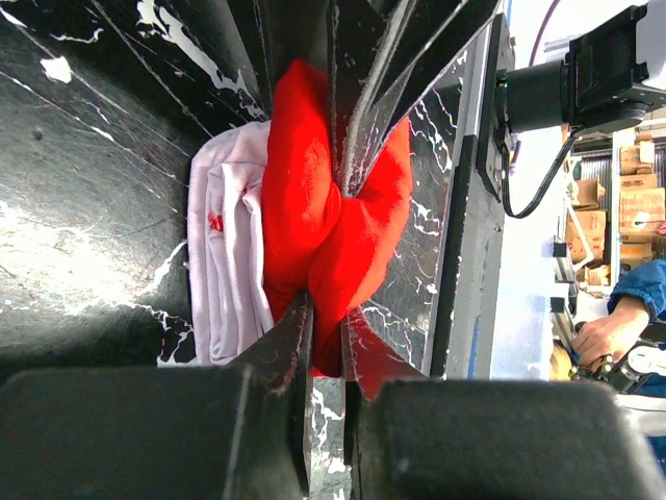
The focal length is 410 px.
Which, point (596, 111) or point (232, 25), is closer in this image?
point (232, 25)

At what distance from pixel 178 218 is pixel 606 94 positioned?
37.0 centimetres

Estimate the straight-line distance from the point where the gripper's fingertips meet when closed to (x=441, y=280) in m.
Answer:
0.22

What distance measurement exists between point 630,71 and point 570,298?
0.66 metres

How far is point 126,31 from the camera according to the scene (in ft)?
0.38

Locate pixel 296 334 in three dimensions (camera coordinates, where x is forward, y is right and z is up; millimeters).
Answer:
(102, -10, -20)

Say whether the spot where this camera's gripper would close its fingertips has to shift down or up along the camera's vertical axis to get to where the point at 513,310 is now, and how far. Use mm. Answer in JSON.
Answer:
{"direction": "down", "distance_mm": 52}

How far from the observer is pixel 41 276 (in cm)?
9.8

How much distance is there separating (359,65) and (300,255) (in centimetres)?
5.8

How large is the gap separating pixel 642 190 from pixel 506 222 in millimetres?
3347

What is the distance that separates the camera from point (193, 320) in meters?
0.13

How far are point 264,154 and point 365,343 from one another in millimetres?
70

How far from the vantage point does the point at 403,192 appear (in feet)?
0.49

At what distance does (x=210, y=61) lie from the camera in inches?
5.45

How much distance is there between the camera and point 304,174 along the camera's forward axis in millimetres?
121

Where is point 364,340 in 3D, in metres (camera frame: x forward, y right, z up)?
(0.099, 0.007, -0.021)

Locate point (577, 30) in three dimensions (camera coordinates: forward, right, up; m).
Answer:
(0.651, 0.394, 0.362)

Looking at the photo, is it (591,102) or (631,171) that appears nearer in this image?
(591,102)

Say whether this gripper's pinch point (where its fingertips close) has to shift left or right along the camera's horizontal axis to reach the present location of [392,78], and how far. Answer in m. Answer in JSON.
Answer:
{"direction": "right", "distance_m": 0.019}

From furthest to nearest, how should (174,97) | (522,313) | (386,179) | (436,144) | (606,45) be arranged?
(522,313), (606,45), (436,144), (386,179), (174,97)

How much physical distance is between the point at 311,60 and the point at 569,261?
34.45 inches

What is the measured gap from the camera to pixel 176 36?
12.8 cm

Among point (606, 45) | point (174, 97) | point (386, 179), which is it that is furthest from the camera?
point (606, 45)

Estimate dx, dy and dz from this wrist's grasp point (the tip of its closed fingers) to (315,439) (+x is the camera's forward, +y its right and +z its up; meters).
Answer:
(0.038, -0.007, -0.066)

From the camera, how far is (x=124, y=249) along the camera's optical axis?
0.376 feet

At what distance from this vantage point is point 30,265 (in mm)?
96

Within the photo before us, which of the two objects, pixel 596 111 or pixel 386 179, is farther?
pixel 596 111
